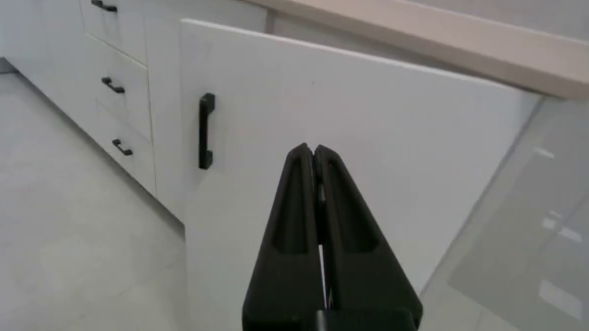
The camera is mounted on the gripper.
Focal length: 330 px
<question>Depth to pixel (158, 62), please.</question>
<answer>83.0 cm</answer>
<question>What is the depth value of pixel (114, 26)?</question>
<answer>93.9 cm</answer>
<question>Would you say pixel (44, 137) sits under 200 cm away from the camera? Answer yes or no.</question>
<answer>Yes</answer>
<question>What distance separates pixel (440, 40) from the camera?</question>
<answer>37.6 cm</answer>
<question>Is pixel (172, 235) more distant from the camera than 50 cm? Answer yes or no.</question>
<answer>Yes</answer>
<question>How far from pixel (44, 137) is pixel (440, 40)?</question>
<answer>160.5 cm</answer>
